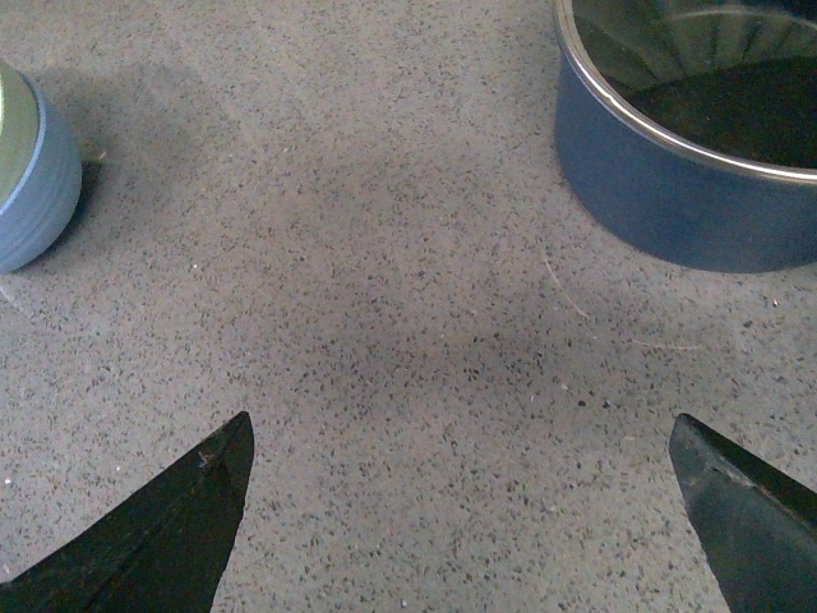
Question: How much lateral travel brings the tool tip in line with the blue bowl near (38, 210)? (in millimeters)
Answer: left 211

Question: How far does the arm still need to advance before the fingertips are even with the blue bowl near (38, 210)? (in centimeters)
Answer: 19.0

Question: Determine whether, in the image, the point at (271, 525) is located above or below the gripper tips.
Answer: below

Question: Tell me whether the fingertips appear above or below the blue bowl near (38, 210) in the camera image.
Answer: below

